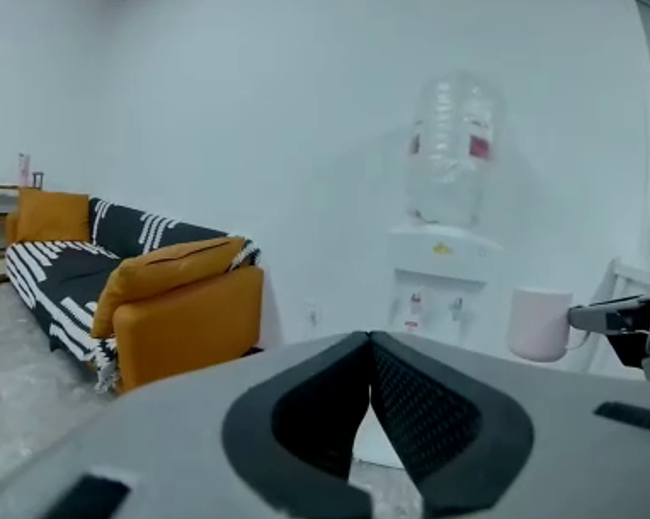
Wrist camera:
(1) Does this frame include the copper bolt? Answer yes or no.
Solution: no
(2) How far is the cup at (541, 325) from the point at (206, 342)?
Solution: Roughly 0.992 m in a straight line.
